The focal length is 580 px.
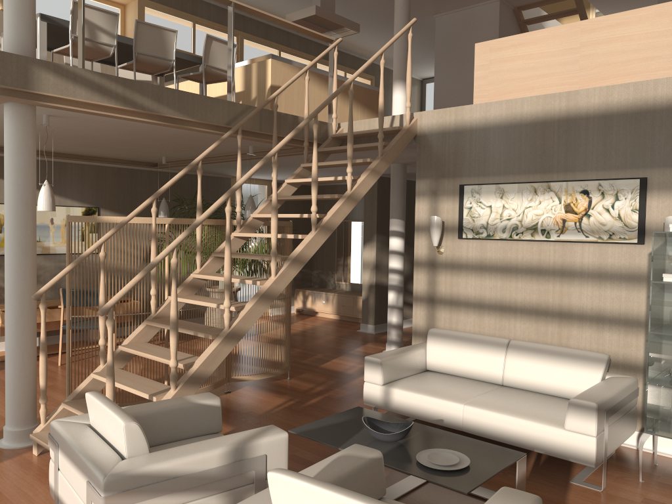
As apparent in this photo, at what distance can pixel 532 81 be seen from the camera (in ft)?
16.4

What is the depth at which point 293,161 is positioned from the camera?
720 cm

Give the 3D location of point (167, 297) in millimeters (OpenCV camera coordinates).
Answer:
(-1398, 379, 4835)

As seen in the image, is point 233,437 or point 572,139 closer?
point 233,437

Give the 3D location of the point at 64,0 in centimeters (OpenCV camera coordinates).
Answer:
(-363, -336, 779)

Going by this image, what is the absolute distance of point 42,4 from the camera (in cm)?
758

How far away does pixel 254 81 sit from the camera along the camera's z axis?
708cm

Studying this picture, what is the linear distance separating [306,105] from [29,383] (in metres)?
3.44

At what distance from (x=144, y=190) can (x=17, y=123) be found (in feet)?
14.6

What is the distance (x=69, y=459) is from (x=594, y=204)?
3.91m

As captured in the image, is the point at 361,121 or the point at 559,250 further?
the point at 361,121

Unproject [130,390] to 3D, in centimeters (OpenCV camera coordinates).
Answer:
(-136, 92, 384)

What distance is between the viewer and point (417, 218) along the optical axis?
5.57 m

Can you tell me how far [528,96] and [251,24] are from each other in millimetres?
6177

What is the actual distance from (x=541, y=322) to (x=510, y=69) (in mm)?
2216

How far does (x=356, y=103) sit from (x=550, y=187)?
13.1 feet

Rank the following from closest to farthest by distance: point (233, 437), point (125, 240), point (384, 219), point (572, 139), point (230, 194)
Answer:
point (233, 437)
point (230, 194)
point (572, 139)
point (125, 240)
point (384, 219)

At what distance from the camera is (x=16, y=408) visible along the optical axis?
410 cm

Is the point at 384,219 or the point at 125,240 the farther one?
the point at 384,219

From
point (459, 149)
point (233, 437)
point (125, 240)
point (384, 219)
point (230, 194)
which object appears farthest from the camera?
point (384, 219)

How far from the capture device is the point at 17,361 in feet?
13.4

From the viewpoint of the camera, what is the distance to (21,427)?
4.12 m

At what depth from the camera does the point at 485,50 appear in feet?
17.3
